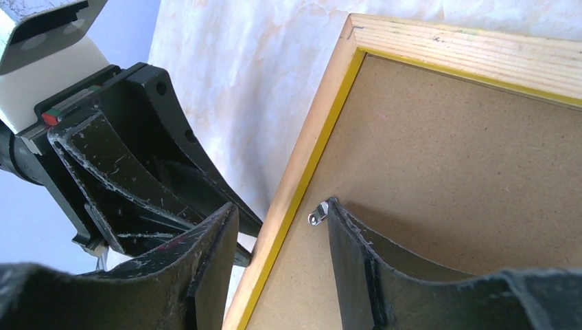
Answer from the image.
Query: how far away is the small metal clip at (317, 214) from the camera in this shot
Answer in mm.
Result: approx. 162 mm
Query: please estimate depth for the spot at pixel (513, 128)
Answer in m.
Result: approx. 0.100 m
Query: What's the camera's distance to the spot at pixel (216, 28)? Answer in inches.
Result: approx. 12.2 in
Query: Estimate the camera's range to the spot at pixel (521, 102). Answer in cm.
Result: approx. 9.9 cm
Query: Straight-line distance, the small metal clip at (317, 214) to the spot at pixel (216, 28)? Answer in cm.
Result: approx. 24.5 cm
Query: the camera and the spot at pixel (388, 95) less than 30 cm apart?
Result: yes
